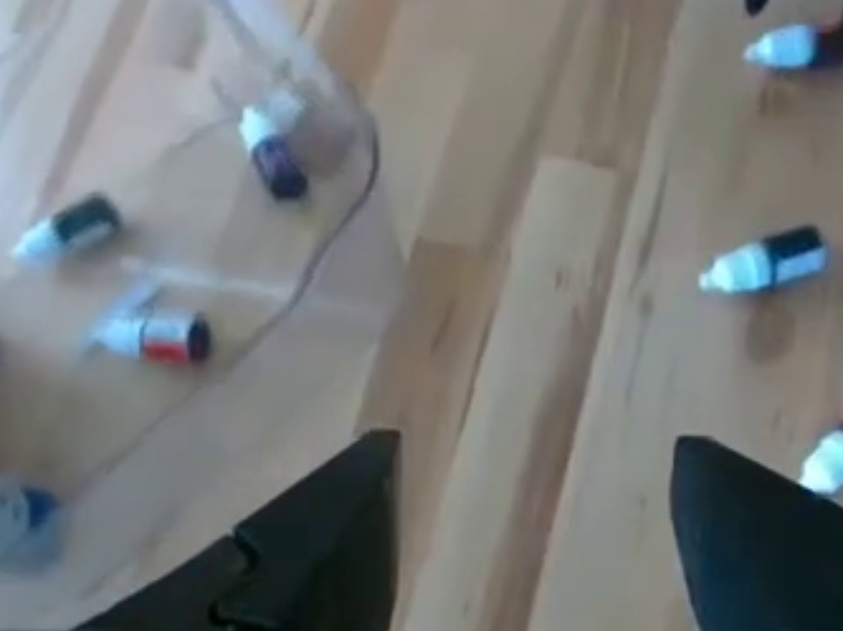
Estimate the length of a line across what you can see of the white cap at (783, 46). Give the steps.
Actual span: about 2.7 cm
Edges: (750, 46), (816, 46)
Span in the image = 816 - 750 = 66 px
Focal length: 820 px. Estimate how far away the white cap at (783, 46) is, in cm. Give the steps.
Depth = focal length * actual span / span in the image = 820 * 2.7 / 66 = 33.5 cm
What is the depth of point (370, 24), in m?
0.403
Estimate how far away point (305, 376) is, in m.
0.347
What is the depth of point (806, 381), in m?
0.320
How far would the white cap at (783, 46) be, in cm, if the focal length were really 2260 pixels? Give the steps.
Depth = focal length * actual span / span in the image = 2260 * 2.7 / 66 = 92.5 cm
